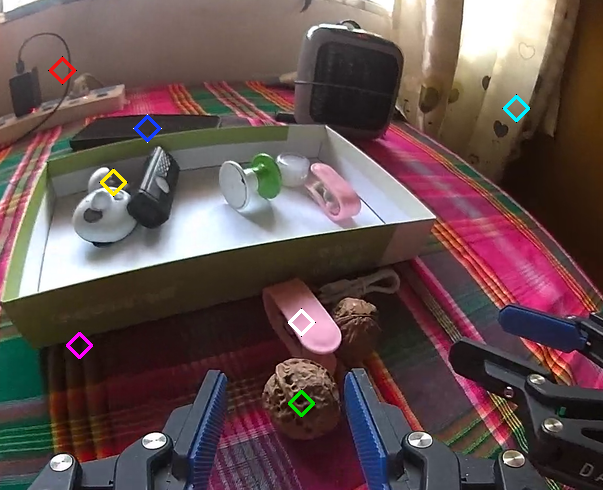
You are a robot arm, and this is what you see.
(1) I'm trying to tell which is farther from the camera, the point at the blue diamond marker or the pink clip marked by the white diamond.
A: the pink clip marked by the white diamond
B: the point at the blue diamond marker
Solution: B: the point at the blue diamond marker
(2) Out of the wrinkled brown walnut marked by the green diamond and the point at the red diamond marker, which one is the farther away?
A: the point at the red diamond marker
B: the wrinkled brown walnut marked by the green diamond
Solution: A: the point at the red diamond marker
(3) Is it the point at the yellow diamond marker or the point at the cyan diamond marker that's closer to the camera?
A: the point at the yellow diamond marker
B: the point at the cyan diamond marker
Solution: A: the point at the yellow diamond marker
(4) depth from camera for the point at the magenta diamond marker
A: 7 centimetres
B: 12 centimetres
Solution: B: 12 centimetres
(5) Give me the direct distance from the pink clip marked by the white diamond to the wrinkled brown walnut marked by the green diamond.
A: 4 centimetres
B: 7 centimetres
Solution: A: 4 centimetres
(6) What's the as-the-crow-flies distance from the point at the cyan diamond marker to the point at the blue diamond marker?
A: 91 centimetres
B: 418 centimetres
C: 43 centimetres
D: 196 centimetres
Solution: A: 91 centimetres
